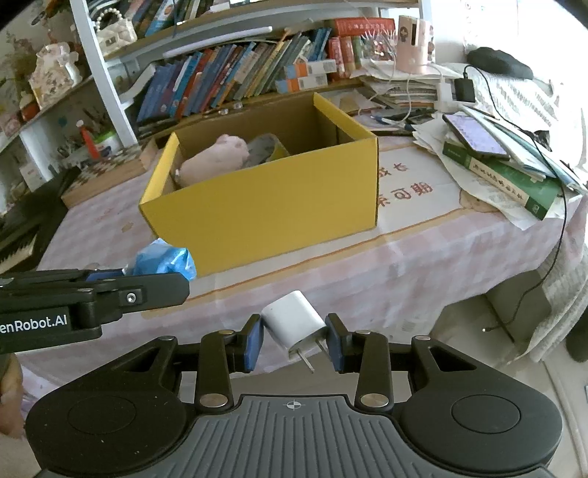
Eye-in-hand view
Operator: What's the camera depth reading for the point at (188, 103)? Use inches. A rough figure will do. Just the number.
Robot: 27
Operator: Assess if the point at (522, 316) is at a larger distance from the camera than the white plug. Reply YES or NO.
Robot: YES
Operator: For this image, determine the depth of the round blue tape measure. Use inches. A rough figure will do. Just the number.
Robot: Not in frame
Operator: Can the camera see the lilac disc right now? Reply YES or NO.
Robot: NO
